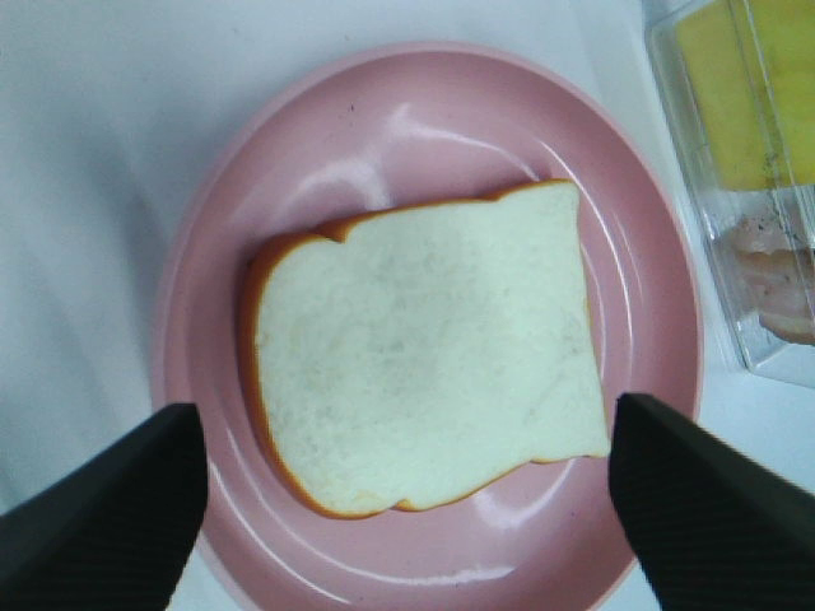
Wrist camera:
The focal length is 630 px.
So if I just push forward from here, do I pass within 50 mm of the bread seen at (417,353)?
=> yes
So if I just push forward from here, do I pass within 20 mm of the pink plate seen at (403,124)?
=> no
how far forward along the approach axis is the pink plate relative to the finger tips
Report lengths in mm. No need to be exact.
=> It's 128 mm.
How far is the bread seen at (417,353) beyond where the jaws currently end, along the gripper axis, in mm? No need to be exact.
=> 82 mm from the fingertips.
